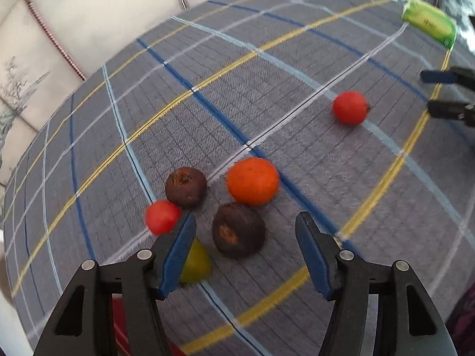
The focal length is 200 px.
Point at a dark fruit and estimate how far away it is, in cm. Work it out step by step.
Location: (239, 229)
Edges: (212, 230), (265, 230)
Apparent size = 265 - 212 = 53 px
Actual size ≈ 3.6 cm
Depth = focal length × actual size / apparent size = 200 × 3.6 / 53 = 13.6 cm
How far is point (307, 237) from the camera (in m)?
0.090
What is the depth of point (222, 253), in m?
0.133
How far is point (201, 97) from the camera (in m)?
0.223
